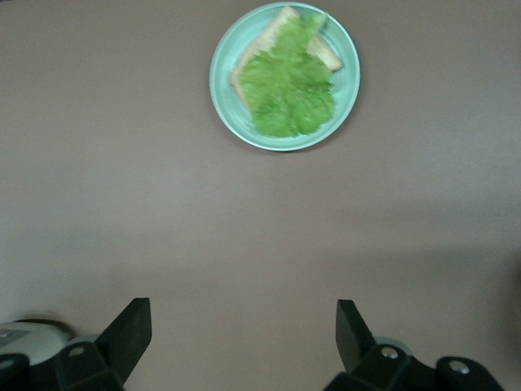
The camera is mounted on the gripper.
> Could you work out how far sideways the hand must move to line up with the blue plate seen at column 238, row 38?
Left by 24 millimeters.
> How much reach is still needed along the approach axis to get level with the blue plate?
Approximately 290 millimeters.
